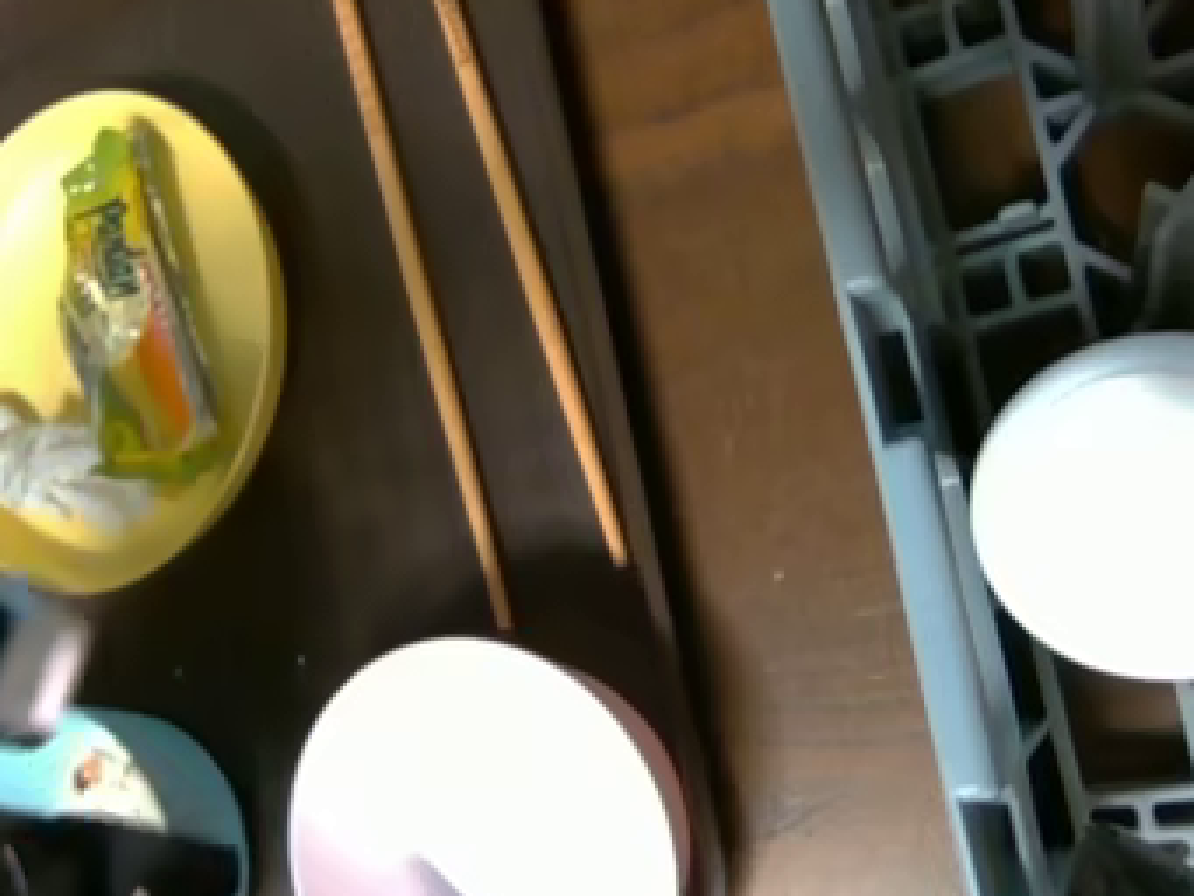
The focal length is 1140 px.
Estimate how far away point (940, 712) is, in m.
0.201
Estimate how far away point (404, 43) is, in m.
0.372
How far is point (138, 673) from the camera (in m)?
0.425
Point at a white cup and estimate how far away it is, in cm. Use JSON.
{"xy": [1181, 505], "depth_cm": 19.1}
